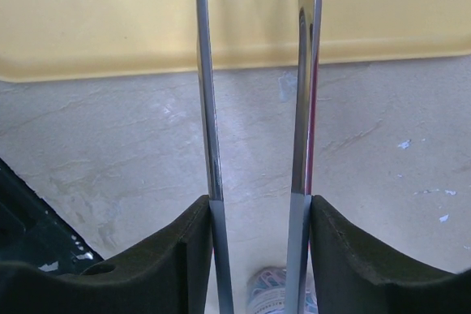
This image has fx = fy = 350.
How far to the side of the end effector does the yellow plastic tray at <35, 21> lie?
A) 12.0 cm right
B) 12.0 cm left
B) 12.0 cm left
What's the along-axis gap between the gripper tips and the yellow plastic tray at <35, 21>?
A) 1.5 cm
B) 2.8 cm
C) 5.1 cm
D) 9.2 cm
D) 9.2 cm
